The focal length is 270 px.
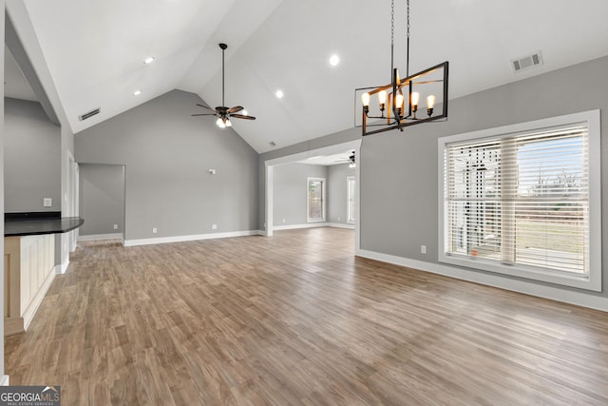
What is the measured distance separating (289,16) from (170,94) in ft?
15.6

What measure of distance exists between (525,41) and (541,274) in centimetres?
282

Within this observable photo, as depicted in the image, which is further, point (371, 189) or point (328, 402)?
point (371, 189)

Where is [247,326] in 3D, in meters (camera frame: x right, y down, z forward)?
(-0.54, 1.19, 2.64)

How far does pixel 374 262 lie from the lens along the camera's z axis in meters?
5.25

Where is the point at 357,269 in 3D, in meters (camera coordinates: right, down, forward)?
(0.94, 1.16, 4.80)

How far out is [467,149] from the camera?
167 inches

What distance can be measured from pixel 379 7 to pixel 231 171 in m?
6.28

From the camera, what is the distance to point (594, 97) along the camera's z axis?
10.2ft

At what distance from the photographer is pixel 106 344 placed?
2.30 m

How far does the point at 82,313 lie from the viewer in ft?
9.71

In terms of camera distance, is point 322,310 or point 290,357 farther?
point 322,310

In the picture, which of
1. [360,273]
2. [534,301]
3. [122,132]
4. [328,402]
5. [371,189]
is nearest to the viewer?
[328,402]

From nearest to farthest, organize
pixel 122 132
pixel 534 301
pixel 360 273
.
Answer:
pixel 534 301 → pixel 360 273 → pixel 122 132

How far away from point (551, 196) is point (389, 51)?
9.42 ft

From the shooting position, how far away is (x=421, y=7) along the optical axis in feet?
10.8

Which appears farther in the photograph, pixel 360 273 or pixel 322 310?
pixel 360 273

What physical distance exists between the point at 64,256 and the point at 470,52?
706 centimetres

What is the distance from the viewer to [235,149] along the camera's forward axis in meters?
8.69

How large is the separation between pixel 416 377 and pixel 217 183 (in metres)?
7.56

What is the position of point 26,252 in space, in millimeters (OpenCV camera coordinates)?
(-2734, 486, 2703)

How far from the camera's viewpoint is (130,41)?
357cm

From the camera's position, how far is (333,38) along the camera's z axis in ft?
13.8
